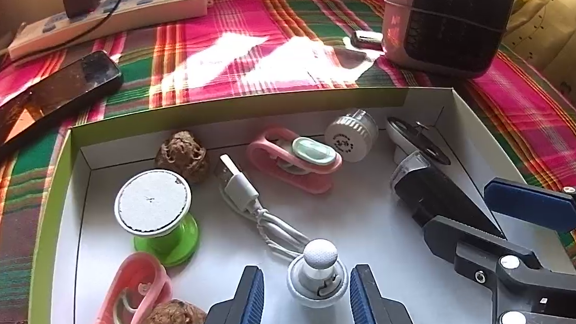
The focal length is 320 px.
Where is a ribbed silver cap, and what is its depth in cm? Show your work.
Pixel: (350, 133)
Edge pixels: (336, 119), (370, 149)
Apparent size = √((370 − 336)² + (149 − 119)²) = 45 px
Actual size ≈ 2.5 cm
Depth = focal length × actual size / apparent size = 320 × 2.5 / 45 = 17.8 cm
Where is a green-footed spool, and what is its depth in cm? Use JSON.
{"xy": [157, 211], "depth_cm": 11.8}
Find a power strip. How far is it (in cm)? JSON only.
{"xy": [116, 20], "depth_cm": 26.8}
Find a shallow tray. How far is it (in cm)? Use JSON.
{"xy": [60, 235], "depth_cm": 11.7}
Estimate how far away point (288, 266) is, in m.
0.145
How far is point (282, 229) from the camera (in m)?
0.149
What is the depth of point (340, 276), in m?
0.130
